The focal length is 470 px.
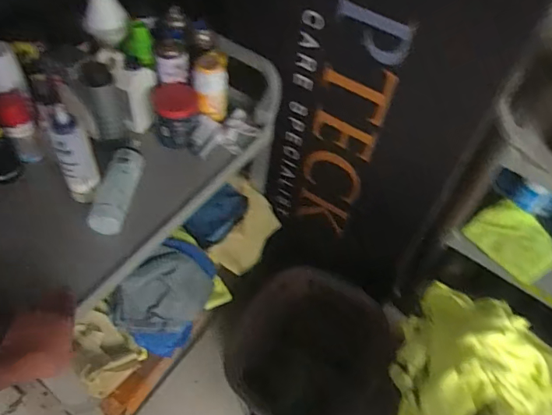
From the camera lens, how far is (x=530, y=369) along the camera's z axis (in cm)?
113.9

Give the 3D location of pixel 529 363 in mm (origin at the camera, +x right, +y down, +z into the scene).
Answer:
(611, 377, 1144)

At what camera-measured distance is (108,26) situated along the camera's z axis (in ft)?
3.184

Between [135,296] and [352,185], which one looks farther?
[352,185]

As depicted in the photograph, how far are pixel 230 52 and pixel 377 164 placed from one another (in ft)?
1.423

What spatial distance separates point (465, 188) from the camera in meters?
1.206

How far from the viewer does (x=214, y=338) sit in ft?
5.175

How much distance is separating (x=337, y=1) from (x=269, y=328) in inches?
39.46

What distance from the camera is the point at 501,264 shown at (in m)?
1.350

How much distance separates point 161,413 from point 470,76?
1.308 m

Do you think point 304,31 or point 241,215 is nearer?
point 304,31

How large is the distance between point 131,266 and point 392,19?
2.149ft

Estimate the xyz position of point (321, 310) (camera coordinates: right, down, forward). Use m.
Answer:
(0.139, 0.317, 1.455)

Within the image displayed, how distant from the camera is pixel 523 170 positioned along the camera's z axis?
112.1 cm

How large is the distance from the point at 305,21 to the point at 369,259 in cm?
69.7

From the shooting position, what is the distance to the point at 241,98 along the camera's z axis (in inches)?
43.77

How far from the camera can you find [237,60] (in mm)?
1095

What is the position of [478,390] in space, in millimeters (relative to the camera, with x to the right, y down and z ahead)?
(462, 417, 1080)

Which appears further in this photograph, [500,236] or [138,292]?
[500,236]

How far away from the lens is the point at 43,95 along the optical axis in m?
0.943

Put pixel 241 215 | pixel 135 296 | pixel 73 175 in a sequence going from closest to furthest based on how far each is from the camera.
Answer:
pixel 73 175, pixel 135 296, pixel 241 215

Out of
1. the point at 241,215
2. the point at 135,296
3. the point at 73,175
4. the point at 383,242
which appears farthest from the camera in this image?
the point at 383,242

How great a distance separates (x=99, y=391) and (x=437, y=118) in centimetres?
91.7
